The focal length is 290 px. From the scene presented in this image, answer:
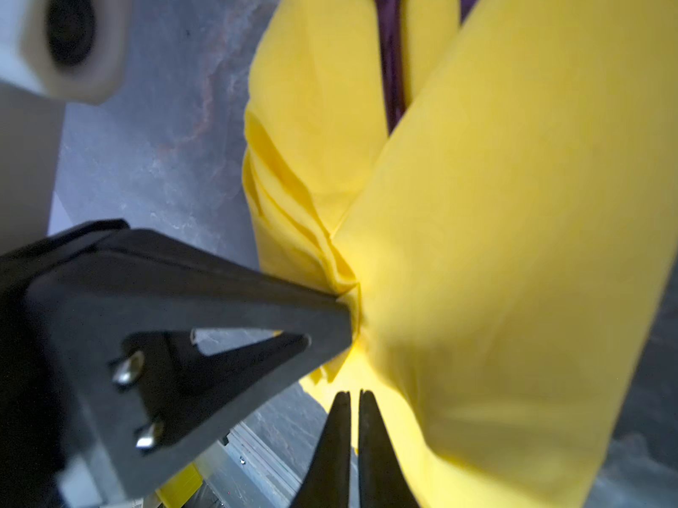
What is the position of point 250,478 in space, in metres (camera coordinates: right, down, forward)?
(-0.109, 0.263, 0.372)

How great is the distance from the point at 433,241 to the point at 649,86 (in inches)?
1.71

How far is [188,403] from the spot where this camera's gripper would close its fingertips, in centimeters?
5.4

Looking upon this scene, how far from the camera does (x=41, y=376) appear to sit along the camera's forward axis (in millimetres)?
72

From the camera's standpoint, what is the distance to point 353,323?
10.1cm

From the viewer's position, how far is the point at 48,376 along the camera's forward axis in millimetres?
72

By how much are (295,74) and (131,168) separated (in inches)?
7.08

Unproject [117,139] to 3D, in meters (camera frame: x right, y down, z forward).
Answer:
(-0.145, -0.071, 0.193)

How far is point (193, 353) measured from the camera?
4.44 inches

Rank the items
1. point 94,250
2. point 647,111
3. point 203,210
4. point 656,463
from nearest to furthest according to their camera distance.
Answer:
1. point 647,111
2. point 656,463
3. point 94,250
4. point 203,210

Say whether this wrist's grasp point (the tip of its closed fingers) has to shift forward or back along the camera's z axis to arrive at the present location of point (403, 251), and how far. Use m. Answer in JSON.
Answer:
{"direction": "back", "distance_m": 0.019}

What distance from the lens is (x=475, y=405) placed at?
7.8 centimetres

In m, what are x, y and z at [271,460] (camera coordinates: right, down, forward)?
(-0.062, 0.180, 0.275)

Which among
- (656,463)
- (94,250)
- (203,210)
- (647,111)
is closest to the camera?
(647,111)

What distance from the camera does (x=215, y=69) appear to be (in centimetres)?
10.3

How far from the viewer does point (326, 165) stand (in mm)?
83

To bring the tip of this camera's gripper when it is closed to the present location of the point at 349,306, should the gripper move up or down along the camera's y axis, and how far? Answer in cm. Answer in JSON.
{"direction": "up", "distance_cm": 3.1}

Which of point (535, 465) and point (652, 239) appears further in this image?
point (535, 465)

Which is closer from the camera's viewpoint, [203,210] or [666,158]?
[666,158]

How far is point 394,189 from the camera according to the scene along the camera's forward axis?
0.071 meters

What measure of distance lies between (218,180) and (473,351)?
12.2 centimetres

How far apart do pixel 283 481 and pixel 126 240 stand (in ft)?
0.912

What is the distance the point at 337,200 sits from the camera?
3.34 inches

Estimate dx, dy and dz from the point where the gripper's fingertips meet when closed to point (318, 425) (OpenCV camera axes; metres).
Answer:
(-0.016, 0.048, 0.078)

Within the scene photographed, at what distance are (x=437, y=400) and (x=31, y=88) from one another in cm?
12.7

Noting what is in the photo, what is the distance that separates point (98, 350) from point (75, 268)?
0.020 meters

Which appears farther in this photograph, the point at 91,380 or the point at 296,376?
the point at 296,376
